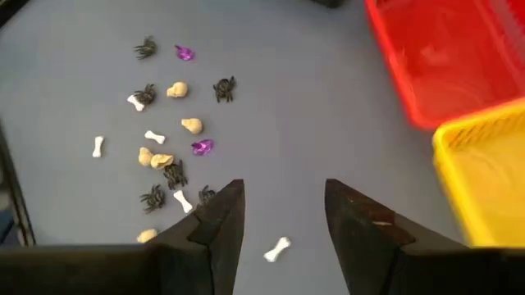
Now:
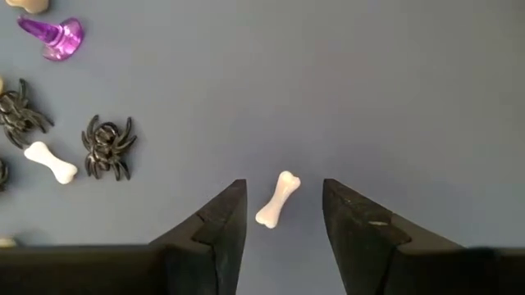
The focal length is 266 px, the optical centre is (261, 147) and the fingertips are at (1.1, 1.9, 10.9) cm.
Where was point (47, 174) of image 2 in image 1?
[179, 206]
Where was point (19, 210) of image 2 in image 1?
[163, 218]
